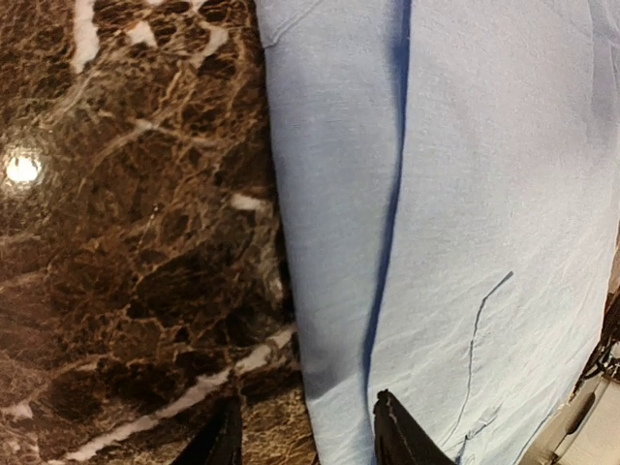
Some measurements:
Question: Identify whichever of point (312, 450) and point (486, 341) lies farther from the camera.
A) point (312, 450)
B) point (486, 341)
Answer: B

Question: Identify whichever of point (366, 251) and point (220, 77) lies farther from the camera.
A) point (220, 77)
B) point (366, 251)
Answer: B

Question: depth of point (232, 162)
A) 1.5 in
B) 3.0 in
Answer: B

